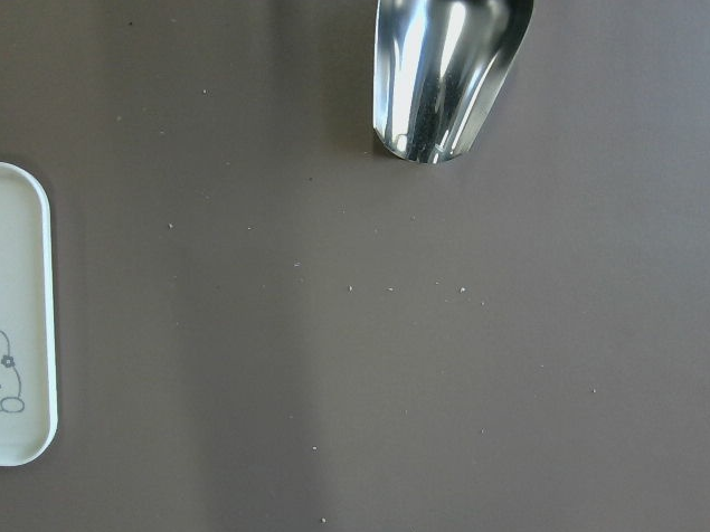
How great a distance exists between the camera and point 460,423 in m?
0.379

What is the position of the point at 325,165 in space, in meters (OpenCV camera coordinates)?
(-0.021, -0.071, 0.368)

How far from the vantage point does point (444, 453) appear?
0.381 metres

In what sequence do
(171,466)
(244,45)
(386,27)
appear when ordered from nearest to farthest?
1. (386,27)
2. (244,45)
3. (171,466)

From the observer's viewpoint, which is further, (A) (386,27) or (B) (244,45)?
(B) (244,45)

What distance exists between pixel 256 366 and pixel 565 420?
22.9cm

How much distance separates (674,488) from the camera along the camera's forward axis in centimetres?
37.9

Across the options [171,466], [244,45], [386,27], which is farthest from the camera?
[171,466]

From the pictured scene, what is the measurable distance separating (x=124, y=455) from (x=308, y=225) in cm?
22.2

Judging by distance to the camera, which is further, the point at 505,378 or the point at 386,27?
the point at 505,378

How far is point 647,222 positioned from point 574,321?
0.283ft

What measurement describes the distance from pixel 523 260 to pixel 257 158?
0.204 meters

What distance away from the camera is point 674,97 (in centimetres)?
35.7

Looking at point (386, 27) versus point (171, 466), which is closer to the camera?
point (386, 27)

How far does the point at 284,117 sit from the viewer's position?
0.366 m

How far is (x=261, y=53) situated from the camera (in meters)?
0.363

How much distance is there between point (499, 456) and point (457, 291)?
127 millimetres

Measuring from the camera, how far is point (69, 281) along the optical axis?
0.379 metres

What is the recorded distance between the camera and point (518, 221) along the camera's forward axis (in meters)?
0.367

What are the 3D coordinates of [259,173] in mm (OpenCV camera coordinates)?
(-68, -66, 370)

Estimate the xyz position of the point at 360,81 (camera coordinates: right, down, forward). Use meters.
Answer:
(0.004, -0.130, 0.363)

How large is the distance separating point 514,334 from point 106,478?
323 mm

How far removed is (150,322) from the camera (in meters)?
0.380
